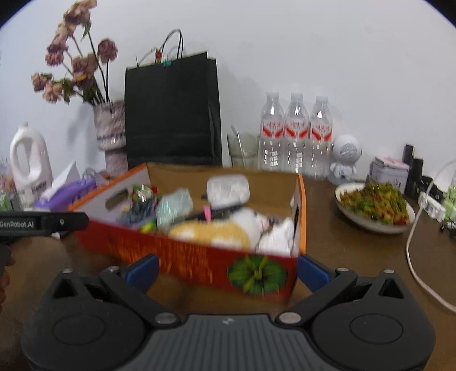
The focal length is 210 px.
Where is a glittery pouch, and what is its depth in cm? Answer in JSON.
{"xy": [173, 207], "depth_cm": 29.6}
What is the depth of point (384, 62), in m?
0.362
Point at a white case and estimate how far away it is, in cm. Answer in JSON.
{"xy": [227, 187], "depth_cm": 31.3}
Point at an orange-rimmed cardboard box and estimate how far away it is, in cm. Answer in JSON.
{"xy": [199, 257], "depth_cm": 20.0}
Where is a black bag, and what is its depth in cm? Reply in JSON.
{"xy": [173, 113], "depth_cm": 46.9}
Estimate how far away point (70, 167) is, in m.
0.335
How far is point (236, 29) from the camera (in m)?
0.428
